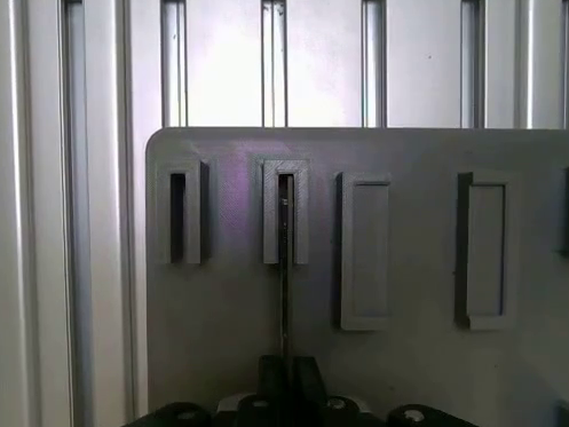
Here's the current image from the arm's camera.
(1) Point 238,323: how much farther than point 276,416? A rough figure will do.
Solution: around 7 centimeters
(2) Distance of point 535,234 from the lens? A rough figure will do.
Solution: around 18 centimeters
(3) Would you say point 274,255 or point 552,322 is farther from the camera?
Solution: point 552,322
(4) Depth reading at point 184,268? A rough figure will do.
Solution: around 17 centimeters
